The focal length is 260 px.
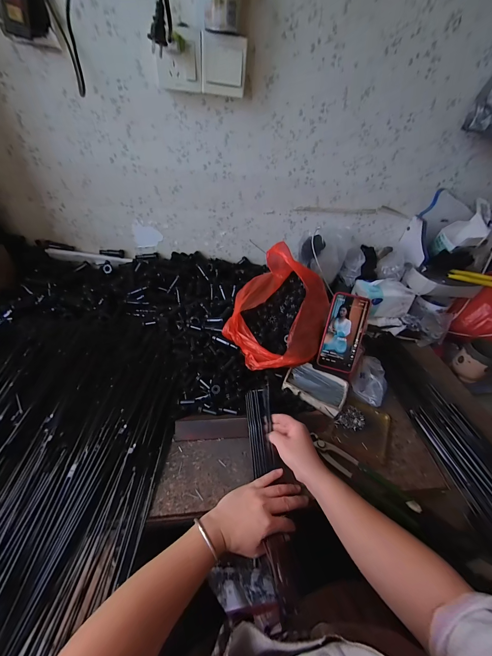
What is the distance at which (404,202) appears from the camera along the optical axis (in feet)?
2.567

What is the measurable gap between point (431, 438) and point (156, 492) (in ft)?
1.766

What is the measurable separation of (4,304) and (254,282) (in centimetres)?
57.6

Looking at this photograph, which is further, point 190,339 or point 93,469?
point 190,339

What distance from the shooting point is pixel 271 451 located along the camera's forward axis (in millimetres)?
450

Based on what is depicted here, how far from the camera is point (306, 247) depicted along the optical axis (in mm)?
709

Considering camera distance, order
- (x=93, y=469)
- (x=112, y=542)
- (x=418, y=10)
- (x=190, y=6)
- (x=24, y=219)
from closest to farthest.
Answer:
(x=112, y=542)
(x=93, y=469)
(x=190, y=6)
(x=418, y=10)
(x=24, y=219)

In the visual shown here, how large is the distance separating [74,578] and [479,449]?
0.704 metres

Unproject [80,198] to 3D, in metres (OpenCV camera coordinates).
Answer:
(-0.434, -0.340, 0.670)

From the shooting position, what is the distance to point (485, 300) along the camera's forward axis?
0.752m

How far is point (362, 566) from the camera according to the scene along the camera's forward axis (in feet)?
1.096

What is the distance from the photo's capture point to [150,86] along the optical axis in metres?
0.535

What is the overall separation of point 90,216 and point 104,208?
0.050 metres

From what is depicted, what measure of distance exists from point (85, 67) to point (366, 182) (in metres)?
0.709

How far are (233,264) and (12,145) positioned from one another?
587mm

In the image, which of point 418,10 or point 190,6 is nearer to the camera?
point 190,6

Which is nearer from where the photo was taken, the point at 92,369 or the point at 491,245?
the point at 92,369

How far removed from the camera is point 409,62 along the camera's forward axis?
564 mm

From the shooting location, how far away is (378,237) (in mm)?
856

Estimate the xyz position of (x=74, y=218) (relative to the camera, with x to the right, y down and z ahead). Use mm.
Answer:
(-471, -299, 703)

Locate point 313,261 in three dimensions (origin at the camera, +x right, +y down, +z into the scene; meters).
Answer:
(0.193, -0.189, 0.726)

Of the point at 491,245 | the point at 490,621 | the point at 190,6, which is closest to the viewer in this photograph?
the point at 490,621

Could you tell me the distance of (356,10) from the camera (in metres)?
0.500
